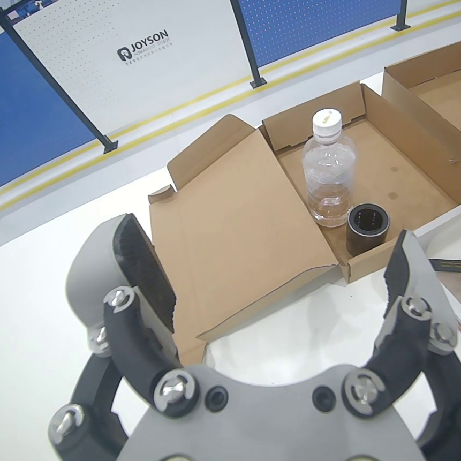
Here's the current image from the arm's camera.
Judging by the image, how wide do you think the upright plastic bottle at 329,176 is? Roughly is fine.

6 cm

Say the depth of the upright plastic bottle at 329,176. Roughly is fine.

31 cm

